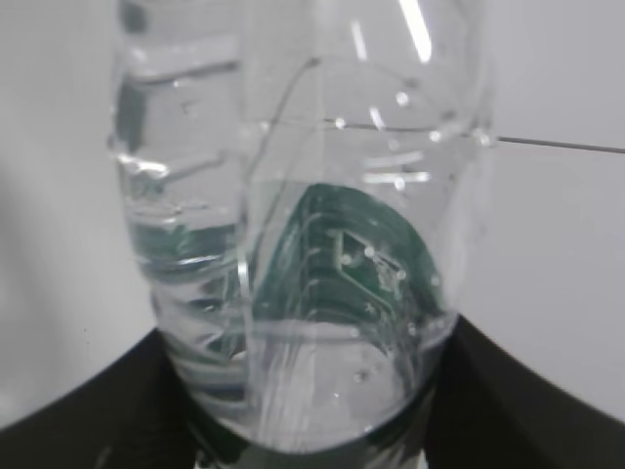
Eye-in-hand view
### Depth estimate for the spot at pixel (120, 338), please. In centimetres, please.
28.1 cm.

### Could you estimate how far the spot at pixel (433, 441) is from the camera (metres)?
Approximately 0.097 m.

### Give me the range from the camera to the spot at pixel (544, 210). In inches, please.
The depth is 10.9 in.

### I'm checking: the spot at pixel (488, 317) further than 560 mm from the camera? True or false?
false

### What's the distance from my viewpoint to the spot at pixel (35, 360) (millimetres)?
Close to 203 mm.

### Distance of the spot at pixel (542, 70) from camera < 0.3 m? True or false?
true

